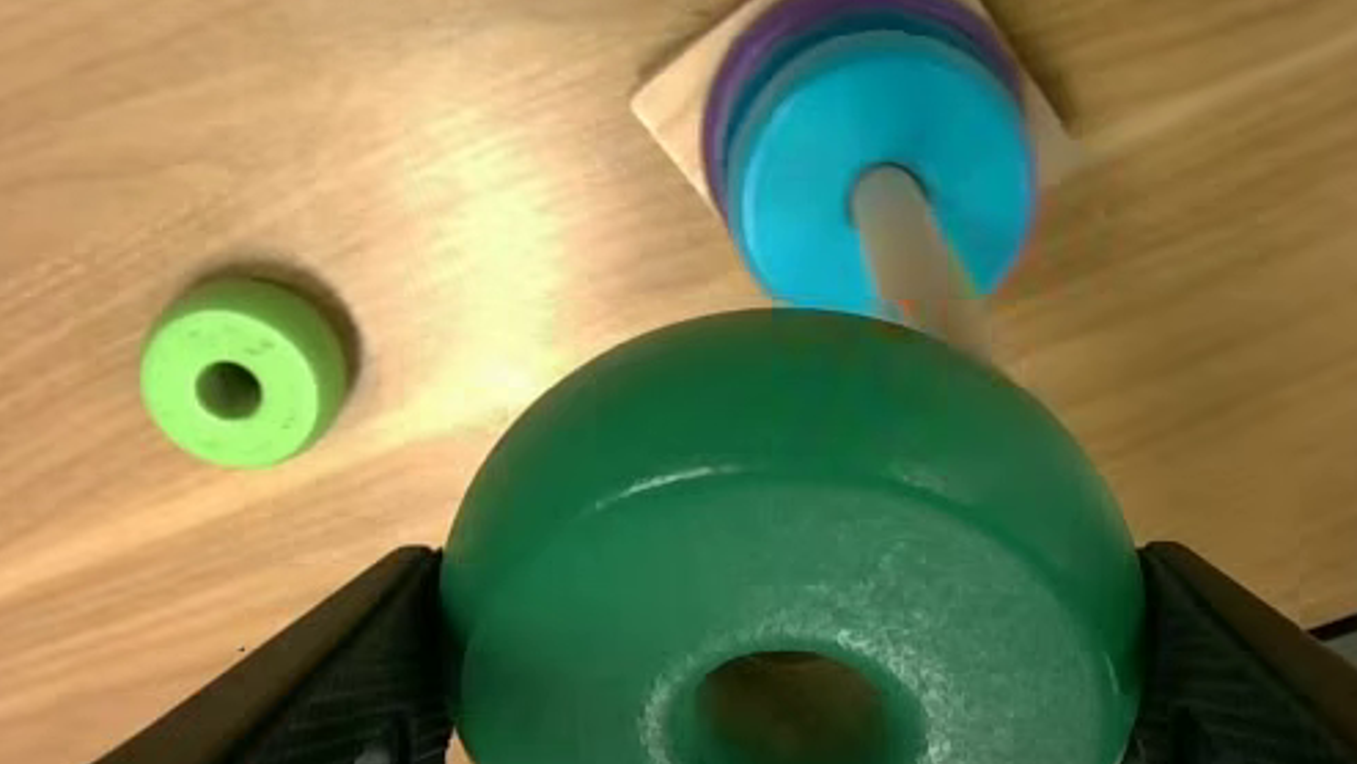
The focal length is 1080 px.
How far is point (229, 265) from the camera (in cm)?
29.5
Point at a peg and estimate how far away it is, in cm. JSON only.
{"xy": [916, 245], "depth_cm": 17.8}
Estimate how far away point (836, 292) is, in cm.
21.9
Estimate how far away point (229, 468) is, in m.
0.316
